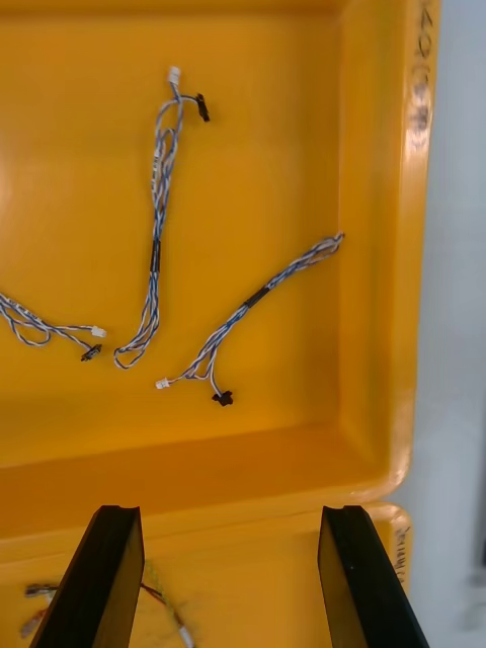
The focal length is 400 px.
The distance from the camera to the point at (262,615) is 34.4 cm.
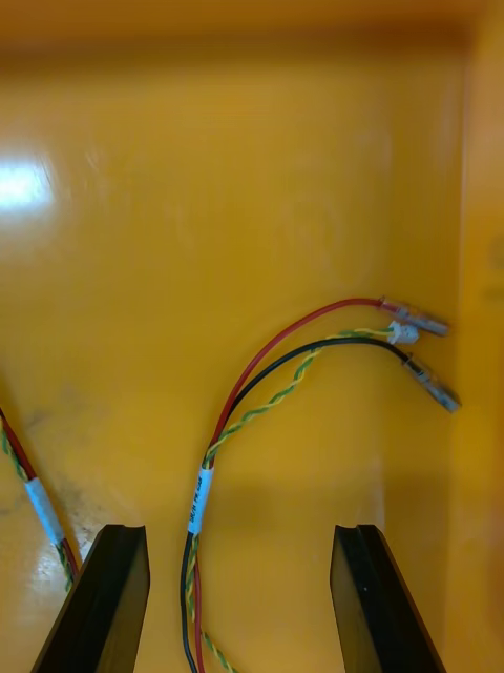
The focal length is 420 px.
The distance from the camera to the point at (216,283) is 12.8 cm.
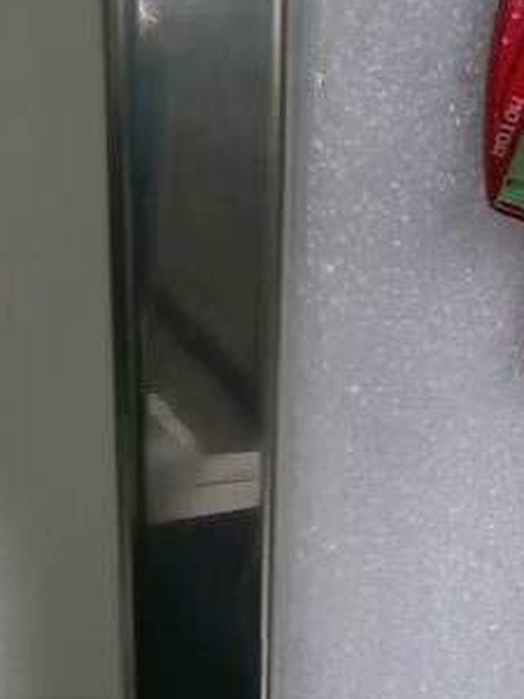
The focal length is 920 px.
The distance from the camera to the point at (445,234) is 12.7 cm.
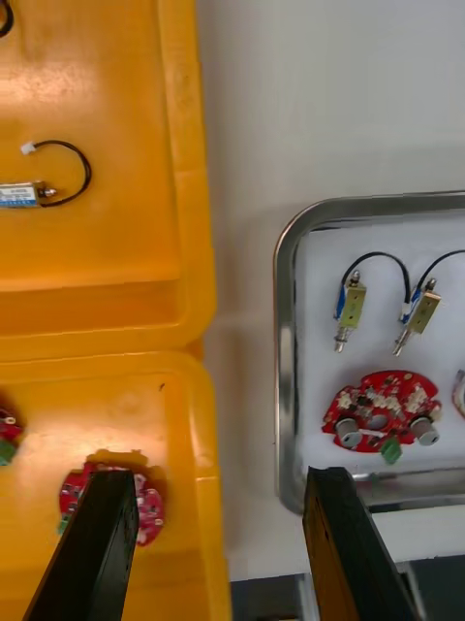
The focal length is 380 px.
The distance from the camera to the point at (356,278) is 25.9 cm.
